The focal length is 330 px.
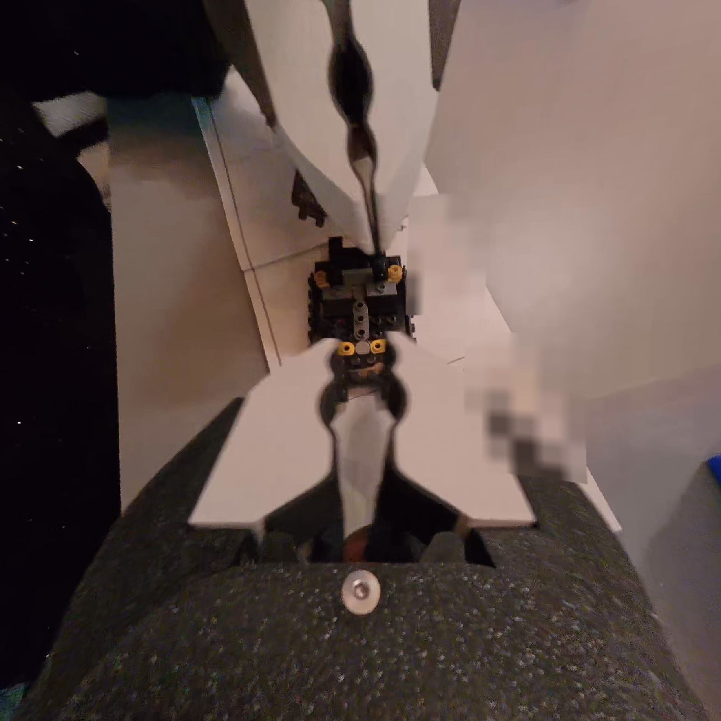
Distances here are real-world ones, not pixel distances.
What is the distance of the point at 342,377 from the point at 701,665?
0.18 meters

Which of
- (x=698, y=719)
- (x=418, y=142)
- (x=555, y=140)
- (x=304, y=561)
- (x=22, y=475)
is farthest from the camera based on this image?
(x=555, y=140)

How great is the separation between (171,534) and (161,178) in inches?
10.19

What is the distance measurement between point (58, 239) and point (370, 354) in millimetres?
224

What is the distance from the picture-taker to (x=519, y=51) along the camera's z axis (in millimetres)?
244

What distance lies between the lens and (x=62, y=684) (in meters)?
0.04

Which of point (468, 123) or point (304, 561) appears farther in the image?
point (468, 123)

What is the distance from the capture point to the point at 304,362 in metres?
0.11

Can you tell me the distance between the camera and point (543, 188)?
0.20m

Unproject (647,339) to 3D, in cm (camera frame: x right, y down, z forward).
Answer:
(14.9, -1.1, 16.7)

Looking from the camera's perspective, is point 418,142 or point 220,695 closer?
point 220,695

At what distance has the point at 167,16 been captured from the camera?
0.21 metres

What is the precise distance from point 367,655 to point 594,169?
26.9 centimetres

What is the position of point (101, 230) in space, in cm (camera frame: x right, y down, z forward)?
(-18.6, -9.3, 24.2)

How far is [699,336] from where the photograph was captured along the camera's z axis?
0.540 ft

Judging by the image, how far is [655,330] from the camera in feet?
0.55

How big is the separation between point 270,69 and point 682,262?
223 millimetres

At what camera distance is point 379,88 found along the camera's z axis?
0.12 metres

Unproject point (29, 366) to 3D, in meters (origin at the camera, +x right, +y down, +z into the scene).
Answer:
(-0.186, 0.004, 0.188)

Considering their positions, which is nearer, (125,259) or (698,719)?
(698,719)

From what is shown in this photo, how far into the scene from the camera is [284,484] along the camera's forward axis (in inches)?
2.76

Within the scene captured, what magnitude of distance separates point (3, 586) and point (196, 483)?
21.3 centimetres

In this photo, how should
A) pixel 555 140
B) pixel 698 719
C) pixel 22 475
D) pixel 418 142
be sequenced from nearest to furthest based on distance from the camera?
pixel 698 719
pixel 418 142
pixel 22 475
pixel 555 140
